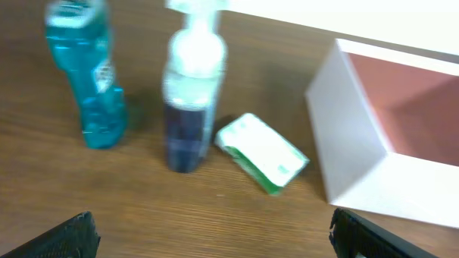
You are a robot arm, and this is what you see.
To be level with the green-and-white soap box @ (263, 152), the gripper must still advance 15.6 cm.
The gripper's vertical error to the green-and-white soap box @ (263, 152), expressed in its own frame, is 5.6 cm down.
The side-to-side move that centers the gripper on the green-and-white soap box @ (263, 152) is 4.8 cm to the right.
